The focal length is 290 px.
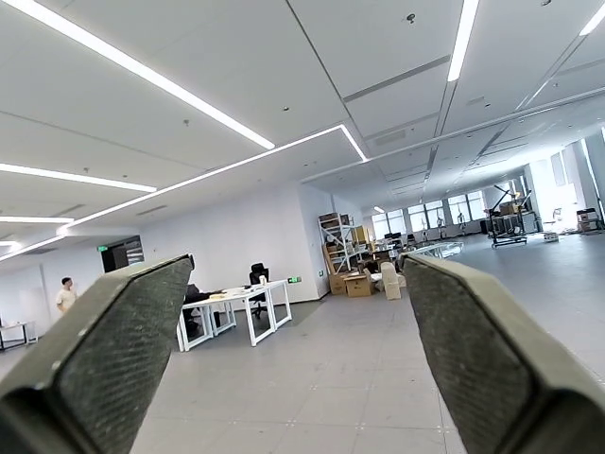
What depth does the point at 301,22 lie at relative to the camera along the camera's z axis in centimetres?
208.3

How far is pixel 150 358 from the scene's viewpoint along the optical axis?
0.087 m

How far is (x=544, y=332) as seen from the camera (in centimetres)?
6.1

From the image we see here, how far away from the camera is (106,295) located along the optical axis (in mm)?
73

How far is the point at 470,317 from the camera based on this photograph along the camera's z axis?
6.9 cm

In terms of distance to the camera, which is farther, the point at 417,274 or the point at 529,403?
the point at 417,274

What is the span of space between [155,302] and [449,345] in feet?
0.281

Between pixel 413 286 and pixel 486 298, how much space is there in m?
0.042

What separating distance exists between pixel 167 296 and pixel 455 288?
0.269 ft

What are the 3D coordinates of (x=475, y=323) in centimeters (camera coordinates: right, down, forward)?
(4.2, 1.8, 6.8)

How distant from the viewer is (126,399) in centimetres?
8.4

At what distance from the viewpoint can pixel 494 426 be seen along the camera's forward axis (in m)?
0.067

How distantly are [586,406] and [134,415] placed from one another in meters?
0.112

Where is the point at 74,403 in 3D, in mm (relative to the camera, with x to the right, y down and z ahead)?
(-59, 42, 76)

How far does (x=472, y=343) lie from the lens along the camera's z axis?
71 mm

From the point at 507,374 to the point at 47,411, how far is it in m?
0.113

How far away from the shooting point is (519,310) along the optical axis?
2.57 inches

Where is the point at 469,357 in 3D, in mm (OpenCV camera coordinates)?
(43, 28, 73)
